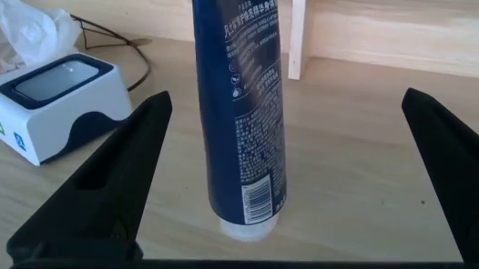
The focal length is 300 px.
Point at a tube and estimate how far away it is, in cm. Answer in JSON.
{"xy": [241, 84], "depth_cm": 14.2}
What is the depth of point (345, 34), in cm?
45.4
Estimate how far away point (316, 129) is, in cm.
34.0
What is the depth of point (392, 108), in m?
0.377
